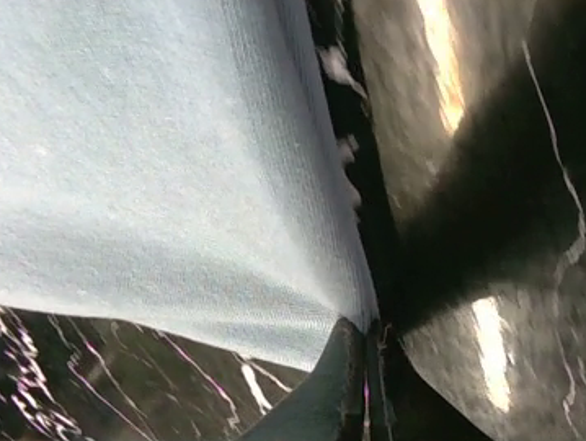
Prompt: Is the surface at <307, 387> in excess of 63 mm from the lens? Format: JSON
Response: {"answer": true}

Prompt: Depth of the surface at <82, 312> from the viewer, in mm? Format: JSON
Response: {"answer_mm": 210}

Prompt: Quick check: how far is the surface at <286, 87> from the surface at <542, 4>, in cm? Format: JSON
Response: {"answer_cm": 4.5}

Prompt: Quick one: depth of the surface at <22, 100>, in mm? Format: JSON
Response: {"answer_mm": 149}

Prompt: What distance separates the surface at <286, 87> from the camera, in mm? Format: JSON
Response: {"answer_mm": 112}

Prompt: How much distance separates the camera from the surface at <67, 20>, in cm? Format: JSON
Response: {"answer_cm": 12.8}

